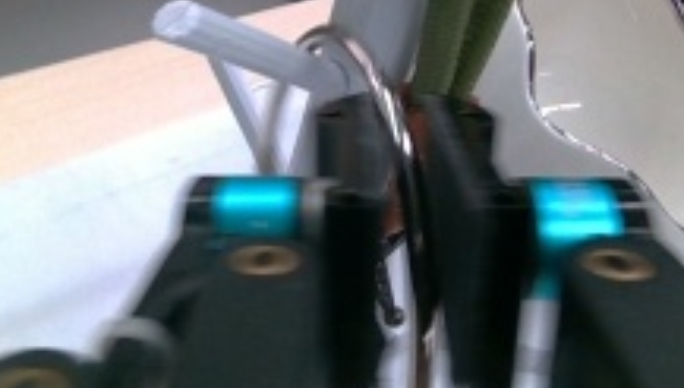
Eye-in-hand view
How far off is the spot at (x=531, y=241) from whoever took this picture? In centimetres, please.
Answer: 7.8 cm
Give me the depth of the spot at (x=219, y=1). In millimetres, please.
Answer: 1466 mm
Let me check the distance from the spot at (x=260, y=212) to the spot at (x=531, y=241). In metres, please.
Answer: 0.031 m
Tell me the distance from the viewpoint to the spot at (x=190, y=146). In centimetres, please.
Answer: 30.2 cm
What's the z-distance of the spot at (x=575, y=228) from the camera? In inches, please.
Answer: 3.0 in
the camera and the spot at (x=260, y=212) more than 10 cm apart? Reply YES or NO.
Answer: NO
